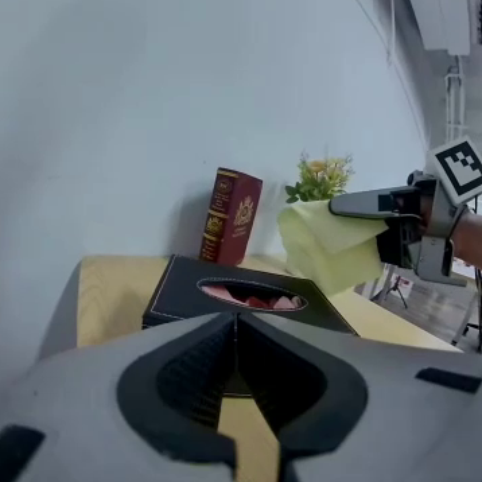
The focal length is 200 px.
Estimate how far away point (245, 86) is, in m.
0.471
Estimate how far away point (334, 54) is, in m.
0.655
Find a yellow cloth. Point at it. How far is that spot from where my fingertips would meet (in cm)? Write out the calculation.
Where the fingertips would meet: at (246, 307), depth ~ 11.0 cm
Yellow cloth: at (330, 247), depth ~ 23.9 cm
Ahead = object depth - fingertip depth = 23.9 - 11.0 = 12.9 cm
Right of the fingertips ~ 11.4 cm
Down from the fingertips ~ -1.2 cm
Distance = sqrt(ahead**2 + right**2 + down**2) = sqrt(12.9**2 + 11.4**2 + (-1.2)**2) = 17.3 cm
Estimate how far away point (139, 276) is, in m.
0.341
